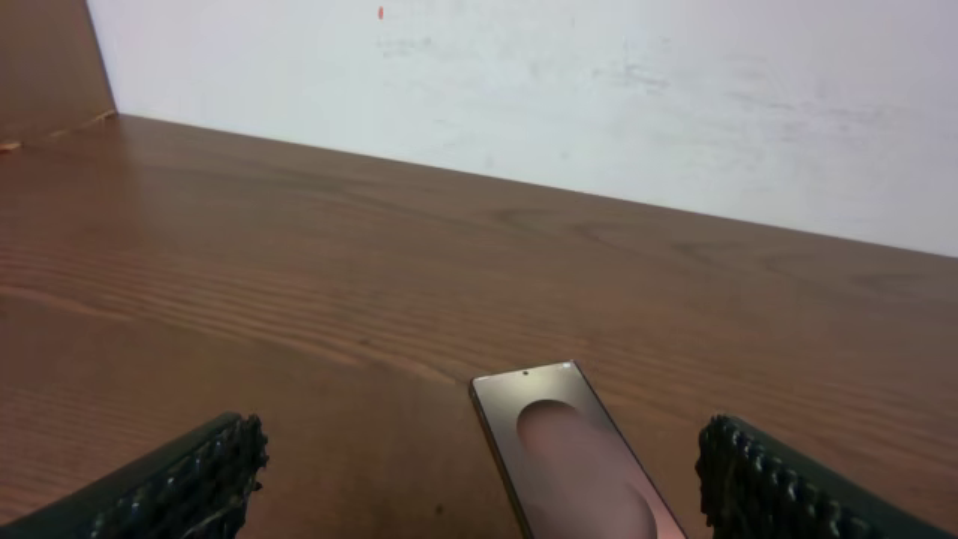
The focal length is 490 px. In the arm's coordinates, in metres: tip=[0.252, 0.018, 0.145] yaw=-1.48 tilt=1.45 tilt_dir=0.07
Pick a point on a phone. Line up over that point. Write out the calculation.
Phone: pixel (584, 494)
Spot straight below the gripper: below the image
Error right in the image ≈ 0.073 m
Error up in the image ≈ 0.088 m
Image right, in the arm's axes = (cos(yaw), sin(yaw)) = (cos(-1.48), sin(-1.48)) = (0.091, -0.996)
Image up, in the arm's axes = (-sin(yaw), cos(yaw)) = (0.996, 0.091)
Move = error right × image right + error up × image up = 0.073 × (0.091, -0.996) + 0.088 × (0.996, 0.091) = (0.094, -0.065) m
Goal = tip + move = (0.252, 0.018) + (0.094, -0.065) = (0.346, -0.047) m
Distance to move = √(0.094² + (-0.065)²) = 0.114 m
Lined up before moving (within 0.02 m)? 0.114 ≥ 0.02, so no
